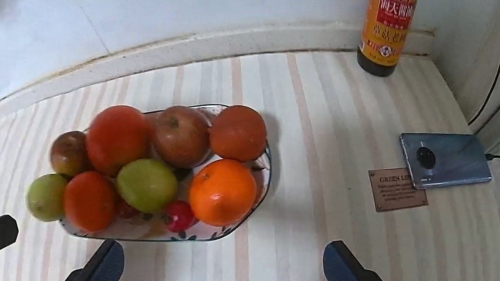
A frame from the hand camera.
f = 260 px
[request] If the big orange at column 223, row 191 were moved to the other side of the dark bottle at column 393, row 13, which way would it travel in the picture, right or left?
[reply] right
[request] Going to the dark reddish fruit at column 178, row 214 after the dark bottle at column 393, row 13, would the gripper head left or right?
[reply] left
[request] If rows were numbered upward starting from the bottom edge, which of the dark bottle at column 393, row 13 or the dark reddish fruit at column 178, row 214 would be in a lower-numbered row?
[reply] the dark reddish fruit
